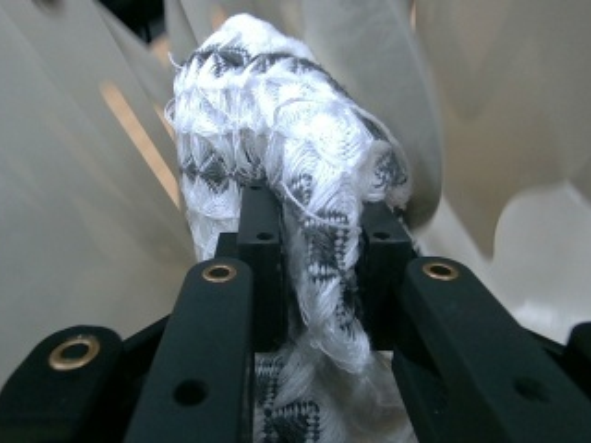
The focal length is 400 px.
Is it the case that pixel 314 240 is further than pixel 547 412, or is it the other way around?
pixel 314 240

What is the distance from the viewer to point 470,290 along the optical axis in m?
0.070

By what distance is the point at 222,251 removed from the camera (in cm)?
8.5

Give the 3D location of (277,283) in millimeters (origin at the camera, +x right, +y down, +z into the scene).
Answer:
(-4, 13, 81)

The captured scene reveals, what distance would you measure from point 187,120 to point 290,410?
0.244 feet

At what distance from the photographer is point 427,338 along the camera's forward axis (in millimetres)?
66

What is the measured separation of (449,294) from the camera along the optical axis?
6.9cm

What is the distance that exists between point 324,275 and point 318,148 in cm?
2.8

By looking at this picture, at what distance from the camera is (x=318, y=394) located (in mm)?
88

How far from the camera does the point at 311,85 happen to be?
0.095 meters

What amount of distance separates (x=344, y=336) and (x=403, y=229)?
0.083 ft

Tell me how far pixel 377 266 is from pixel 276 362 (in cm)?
3.1

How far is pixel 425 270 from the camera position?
0.249 ft

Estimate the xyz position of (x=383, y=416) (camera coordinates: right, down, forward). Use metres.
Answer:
(0.019, 0.043, 0.090)

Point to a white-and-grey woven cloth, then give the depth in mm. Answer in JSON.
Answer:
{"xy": [294, 174], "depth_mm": 88}

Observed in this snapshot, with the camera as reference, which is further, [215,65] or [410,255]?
[215,65]

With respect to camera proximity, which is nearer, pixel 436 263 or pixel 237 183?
pixel 436 263

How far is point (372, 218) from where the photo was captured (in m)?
0.088
